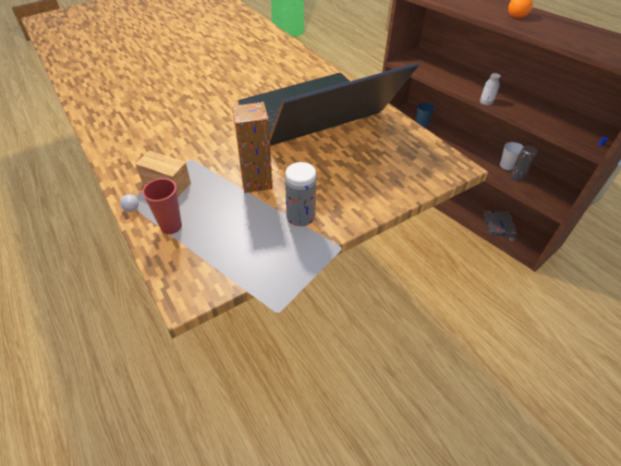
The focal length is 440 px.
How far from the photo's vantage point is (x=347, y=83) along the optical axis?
97.4 cm

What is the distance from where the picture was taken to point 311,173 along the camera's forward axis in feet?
2.83

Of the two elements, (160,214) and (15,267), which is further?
(15,267)

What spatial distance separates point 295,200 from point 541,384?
1.17 meters

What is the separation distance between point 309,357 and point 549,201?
105.1 centimetres

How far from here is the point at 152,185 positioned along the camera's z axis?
878mm

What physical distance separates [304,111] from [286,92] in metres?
0.30

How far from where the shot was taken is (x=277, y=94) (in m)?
1.27

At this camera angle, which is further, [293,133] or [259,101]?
[259,101]

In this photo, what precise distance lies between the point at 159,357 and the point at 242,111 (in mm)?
1031

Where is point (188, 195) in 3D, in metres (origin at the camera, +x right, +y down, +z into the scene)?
(-0.285, -0.087, 1.005)

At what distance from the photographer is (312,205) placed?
2.982ft

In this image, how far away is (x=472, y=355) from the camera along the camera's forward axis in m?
1.59

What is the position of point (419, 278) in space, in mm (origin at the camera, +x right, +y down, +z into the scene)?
(430, 182, 1802)

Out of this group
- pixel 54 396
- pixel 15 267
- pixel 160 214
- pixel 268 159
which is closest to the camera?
pixel 160 214

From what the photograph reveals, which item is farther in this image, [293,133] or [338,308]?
[338,308]

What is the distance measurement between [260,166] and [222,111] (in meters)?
0.37

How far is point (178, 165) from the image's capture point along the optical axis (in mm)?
977

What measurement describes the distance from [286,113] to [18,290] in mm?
1447

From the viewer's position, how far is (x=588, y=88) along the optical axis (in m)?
1.55

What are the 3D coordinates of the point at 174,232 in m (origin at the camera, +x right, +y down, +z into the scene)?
(-0.293, -0.001, 0.923)

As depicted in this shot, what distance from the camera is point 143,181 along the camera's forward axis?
1018 mm

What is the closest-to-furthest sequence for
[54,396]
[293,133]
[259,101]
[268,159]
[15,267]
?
[268,159] → [293,133] → [259,101] → [54,396] → [15,267]
